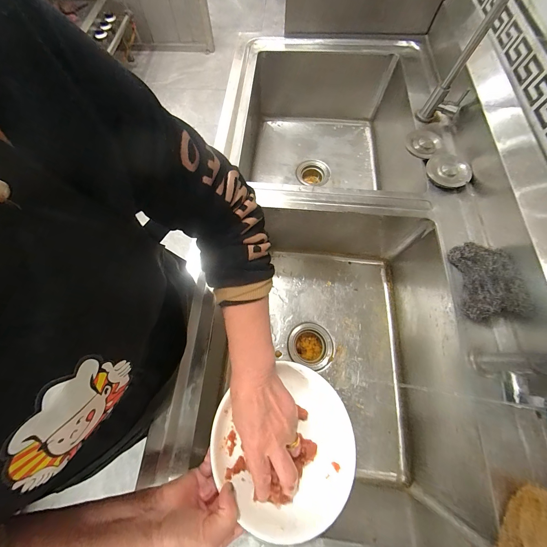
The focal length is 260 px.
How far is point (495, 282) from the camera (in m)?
0.41
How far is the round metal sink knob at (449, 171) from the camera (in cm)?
55.7
